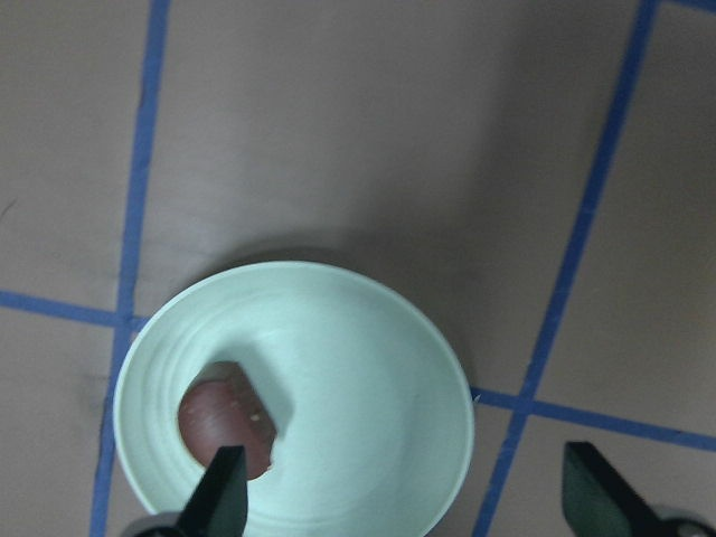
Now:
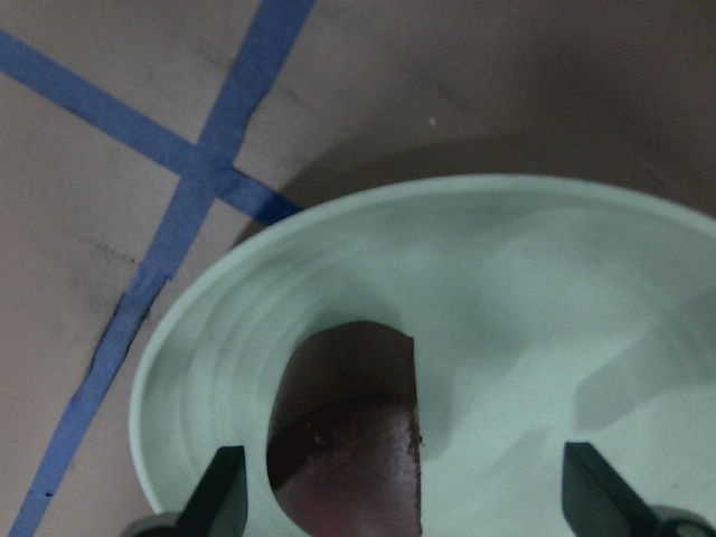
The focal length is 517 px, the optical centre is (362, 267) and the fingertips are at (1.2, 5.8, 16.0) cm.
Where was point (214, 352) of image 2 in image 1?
[154, 408]
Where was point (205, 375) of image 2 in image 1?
[154, 423]
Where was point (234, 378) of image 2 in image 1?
[171, 422]
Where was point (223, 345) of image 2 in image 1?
[157, 402]
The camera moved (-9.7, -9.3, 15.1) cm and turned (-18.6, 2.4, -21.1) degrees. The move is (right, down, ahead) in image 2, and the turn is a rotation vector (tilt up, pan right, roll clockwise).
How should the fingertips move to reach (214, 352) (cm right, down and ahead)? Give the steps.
In image 1: (154, 408)
Lens distortion: small
Without the rotation = (154, 408) rotated by (18.6, -2.4, 21.1) degrees = (124, 153)
Shift in y = 153 - 352 = -199 px
Pixels from centre = 153 - 267 = -114 px
Depth = (focal length * move down - pixels from centre * move ahead) / shift = (517 * (-9.3) - (-114) * 15.1) / (-199) = (-4808.1 - (-1721.4)) / (-199) = -3086.7 / (-199) = 15.5 cm
Right of the camera = (x - centre x) * depth / focal length = (214 - 362) * 15.5 / 517 = -4.4 cm
Down from the camera = (y - centre y) * depth / focal length = (352 - 267) * 15.5 / 517 = 2.5 cm
Offset = (right, down, depth) - fingertips = (-4.4, 2.5, 15.5) - (1.2, 5.8, 16.0) = (-5.6, -3.3, -0.5) cm
Would closing now pinch that exact spot? no
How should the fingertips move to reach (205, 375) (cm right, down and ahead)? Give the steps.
In image 1: (154, 423)
Lens distortion: small
Without the rotation = (154, 423) rotated by (18.6, -2.4, 21.1) degrees = (121, 167)
Shift in y = 167 - 375 = -208 px
Pixels from centre = 167 - 267 = -100 px
Depth = (focal length * move down - pixels from centre * move ahead) / shift = (517 * (-9.3) - (-100) * 15.1) / (-208) = (-4808.1 - (-1510)) / (-208) = -3298.1 / (-208) = 15.9 cm
Right of the camera = (x - centre x) * depth / focal length = (205 - 362) * 15.9 / 517 = -4.8 cm
Down from the camera = (y - centre y) * depth / focal length = (375 - 267) * 15.9 / 517 = 3.3 cm
Offset = (right, down, depth) - fingertips = (-4.8, 3.3, 15.9) - (1.2, 5.8, 16.0) = (-6.0, -2.5, -0.1) cm
Would closing now pinch that exact spot? no
